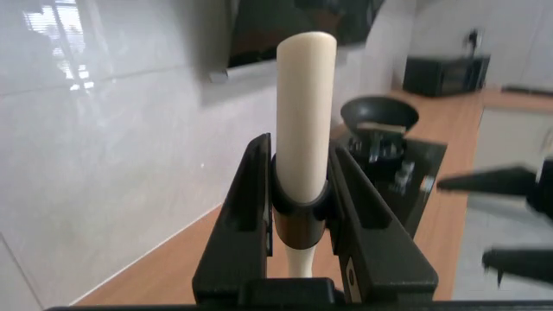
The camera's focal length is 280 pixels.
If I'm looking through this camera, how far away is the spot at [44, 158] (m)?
0.440
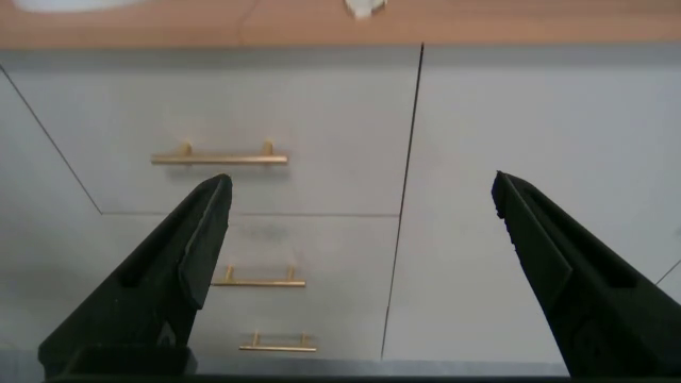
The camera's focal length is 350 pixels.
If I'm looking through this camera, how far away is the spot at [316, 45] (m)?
0.277
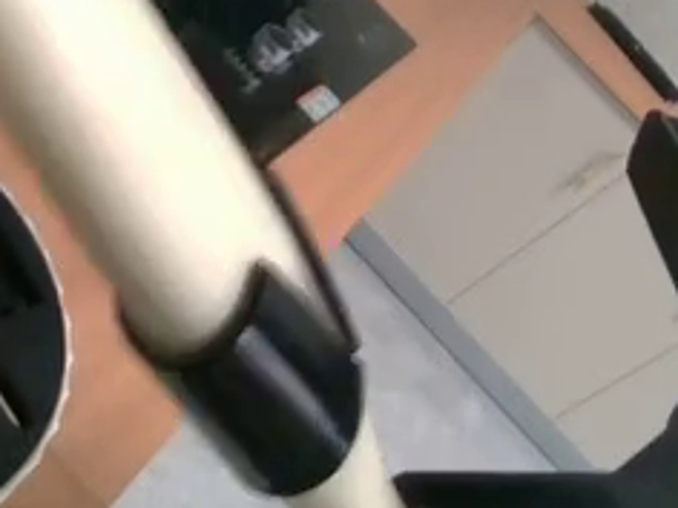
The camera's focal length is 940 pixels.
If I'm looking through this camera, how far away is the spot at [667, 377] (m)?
2.031
